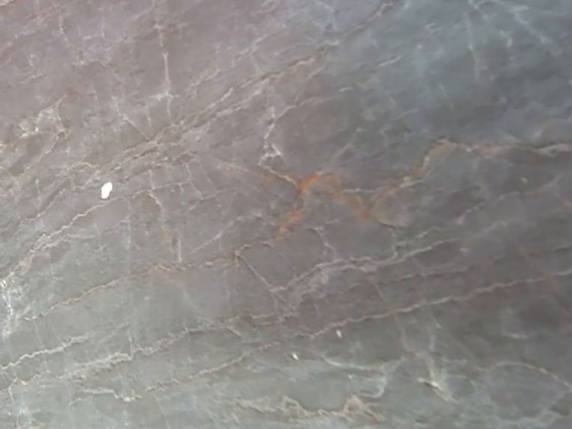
distant one of the surface at (332, 415), the surface at (184, 146) = surface at (184, 146)
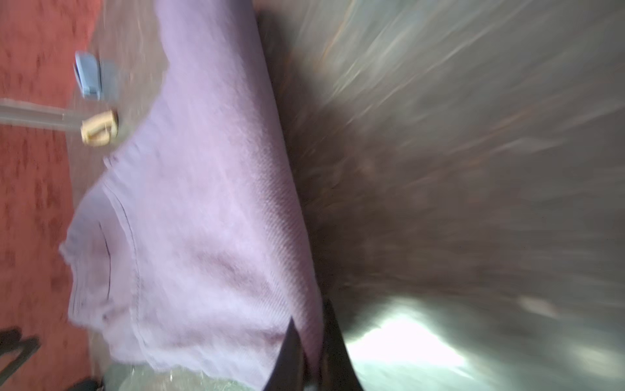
distant one of the surface at (69, 372), the surface at (53, 59) = surface at (69, 372)
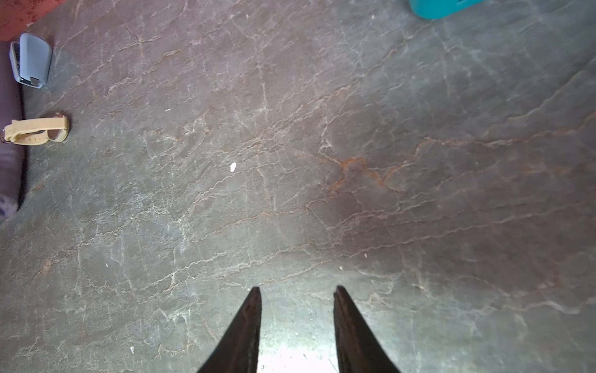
distant one of the surface at (53, 218), the surface at (317, 294) = surface at (53, 218)
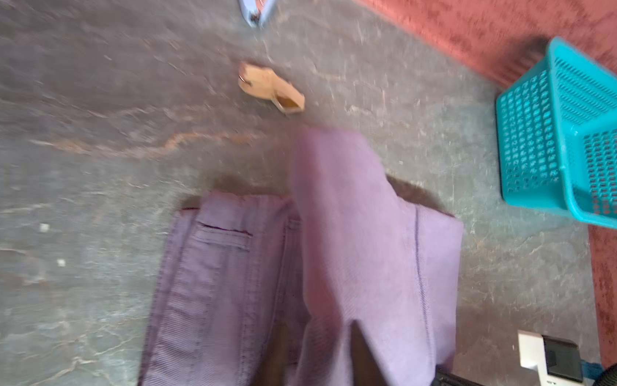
distant one of the surface at (214, 267), the surface at (491, 266) = surface at (491, 266)
